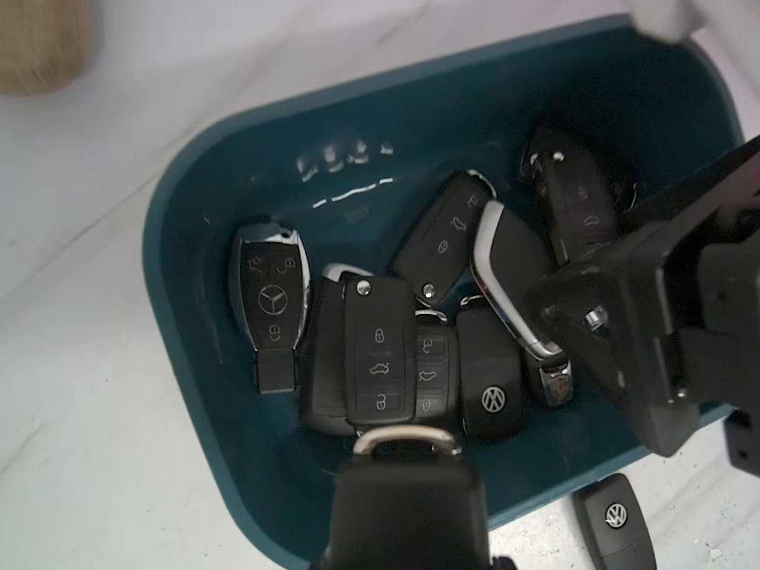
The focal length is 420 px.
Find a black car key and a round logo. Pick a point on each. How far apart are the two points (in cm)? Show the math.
Black car key: at (609, 513), depth ≈ 22.6 cm
Round logo: at (493, 394), depth ≈ 20.7 cm
Gap across the image ≈ 9.2 cm
Depth gap = 22.6 - 20.7 = 1.9 cm
Total distance = sqrt(gap across the image^2 + depth gap^2) = sqrt(9.2^2 + 1.9^2) = 9.4 cm
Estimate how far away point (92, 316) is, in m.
0.190
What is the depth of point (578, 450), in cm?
18.0
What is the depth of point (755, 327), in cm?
9.3
